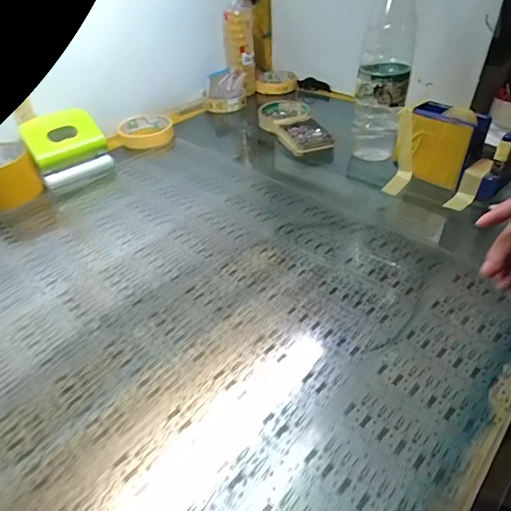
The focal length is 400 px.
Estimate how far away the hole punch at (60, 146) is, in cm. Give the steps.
Edges: (50, 112), (86, 184)
Real size ≈ 11.2 cm
Apparent size = sqrt((86 - 50)^2 + (184 - 112)^2) = 80 px
Depth = focal length * real size / apparent size = 400 * 11.2 / 80 = 56.0 cm
